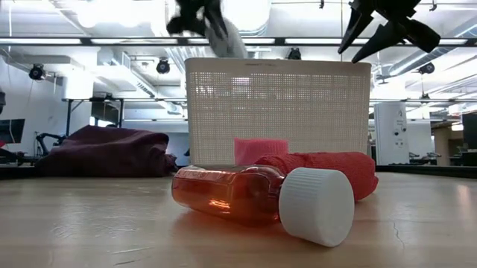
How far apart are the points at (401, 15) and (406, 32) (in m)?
0.031
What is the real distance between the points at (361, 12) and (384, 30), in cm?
7.0
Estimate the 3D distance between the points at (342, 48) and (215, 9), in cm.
28.1
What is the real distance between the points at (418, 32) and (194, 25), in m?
0.418
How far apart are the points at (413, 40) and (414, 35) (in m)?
0.036
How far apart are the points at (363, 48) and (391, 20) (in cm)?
5.4
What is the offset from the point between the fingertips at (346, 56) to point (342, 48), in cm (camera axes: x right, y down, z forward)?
-1.4, -0.9, -1.8
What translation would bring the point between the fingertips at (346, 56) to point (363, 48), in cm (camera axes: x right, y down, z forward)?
2.6, -1.3, -0.8
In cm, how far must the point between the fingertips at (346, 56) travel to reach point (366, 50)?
3.2
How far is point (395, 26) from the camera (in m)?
0.378
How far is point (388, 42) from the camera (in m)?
0.378
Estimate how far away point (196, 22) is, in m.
0.543
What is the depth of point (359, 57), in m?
0.413
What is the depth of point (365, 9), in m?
0.358
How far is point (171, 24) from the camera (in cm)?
55.9
